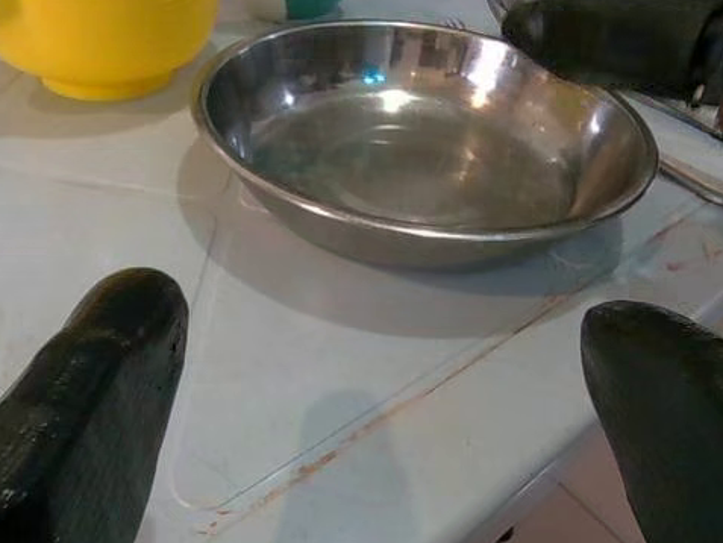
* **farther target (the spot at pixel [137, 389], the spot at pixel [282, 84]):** spot at pixel [282, 84]
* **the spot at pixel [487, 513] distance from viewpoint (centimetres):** 14.9
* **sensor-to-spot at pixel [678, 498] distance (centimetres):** 7.5
